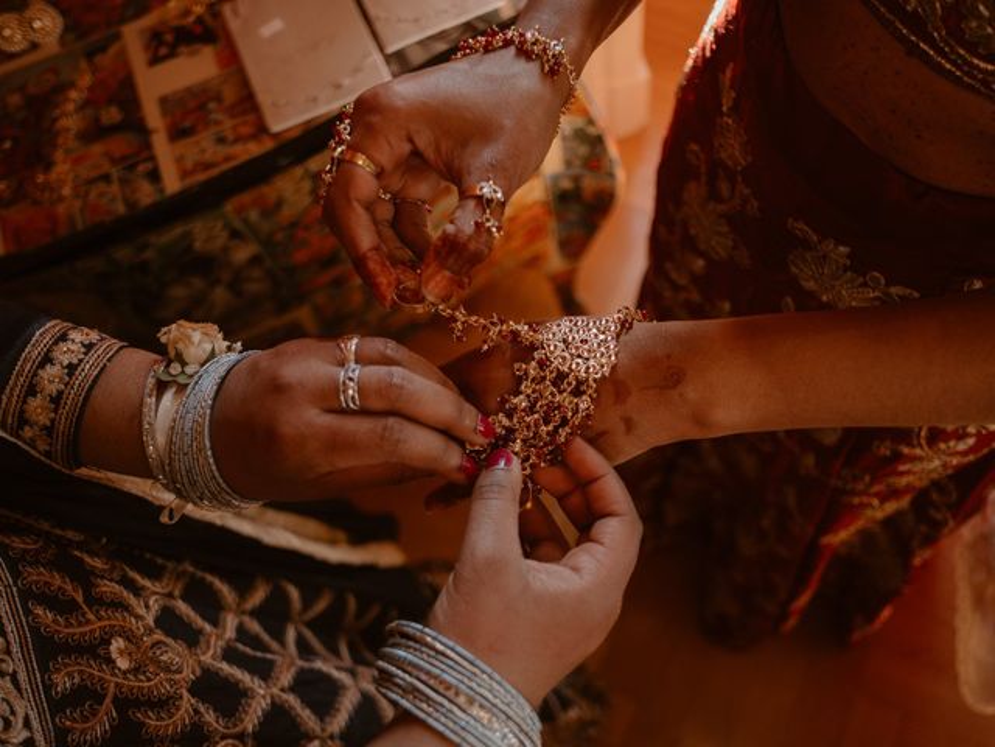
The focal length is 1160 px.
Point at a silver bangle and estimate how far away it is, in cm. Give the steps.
Position in the image: (198, 442)
Opposite edges: (199, 506), (204, 364)
Size in the image = √((204 − 199)² + (506 − 364)²) = 142 px
Real size ≈ 6.6 cm
Distance = focal length × real size / size in the image = 1160 × 6.6 / 142 = 53.9 cm
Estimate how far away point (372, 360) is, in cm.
53.2
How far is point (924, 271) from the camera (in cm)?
53.6
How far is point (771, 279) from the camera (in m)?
0.611
